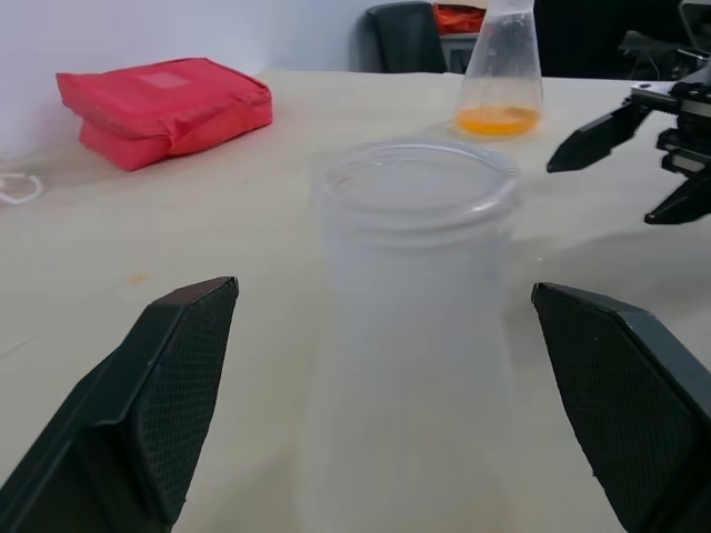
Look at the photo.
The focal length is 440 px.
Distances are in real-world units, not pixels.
distance point x=572, y=146 and point x=587, y=396
0.255 metres
Point x=243, y=108 or point x=640, y=325: which one is farther away from the camera?
point x=243, y=108
Depth of point x=646, y=395 from the viewer?
0.064 metres
Is distance camera to point x=150, y=84 smaller than 1.1 metres?
yes
Distance from camera: which is greater, point x=587, y=396 or point x=572, y=146?
point x=572, y=146
In this picture, how far from the camera is point x=488, y=121?
0.499 metres
